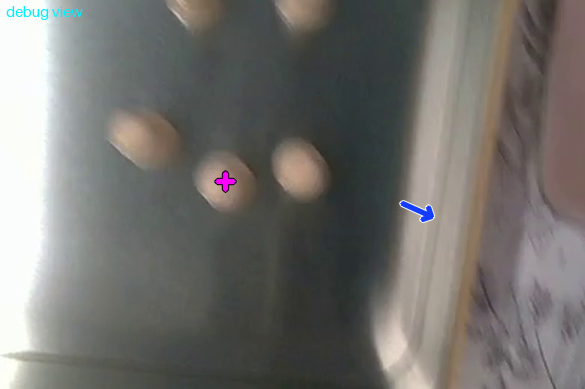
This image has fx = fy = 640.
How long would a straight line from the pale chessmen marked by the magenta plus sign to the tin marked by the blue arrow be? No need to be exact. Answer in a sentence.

A straight line from the pale chessmen marked by the magenta plus sign to the tin marked by the blue arrow would be 0.07 meters long.

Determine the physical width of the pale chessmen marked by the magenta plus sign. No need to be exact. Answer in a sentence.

The real width of the pale chessmen marked by the magenta plus sign is roughly 0.02 meters.

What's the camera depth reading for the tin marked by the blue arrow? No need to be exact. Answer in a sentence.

The distance between the lens and the tin marked by the blue arrow is 0.21 meters.

